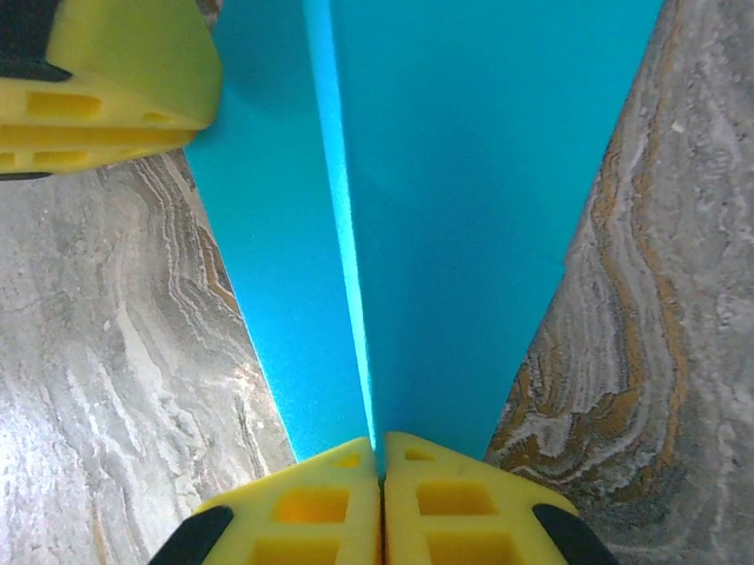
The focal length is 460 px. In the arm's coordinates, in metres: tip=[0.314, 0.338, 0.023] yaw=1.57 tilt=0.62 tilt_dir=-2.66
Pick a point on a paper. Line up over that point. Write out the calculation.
Paper: pixel (471, 177)
Spot straight below the gripper: (389, 451)
Gap right in the image ~ 0.020 m
Gap up in the image ~ 0.056 m
Image right, in the arm's axes = (cos(yaw), sin(yaw)) = (cos(1.57), sin(1.57)) = (0.001, 1.000)
Image up, in the arm's axes = (-sin(yaw), cos(yaw)) = (-1.000, 0.001)
Move = gap right * image right + gap up * image up = 0.020 * (0.001, 1.000) + 0.056 * (-1.000, 0.001) = (-0.056, 0.020) m
Target = tip + move = (0.314, 0.338) + (-0.056, 0.020) = (0.258, 0.358) m
Length of the move = sqrt((-0.056)**2 + 0.020**2) = 0.059 m
Lined up already (within 0.02 m)? 0.059 >= 0.02, so no
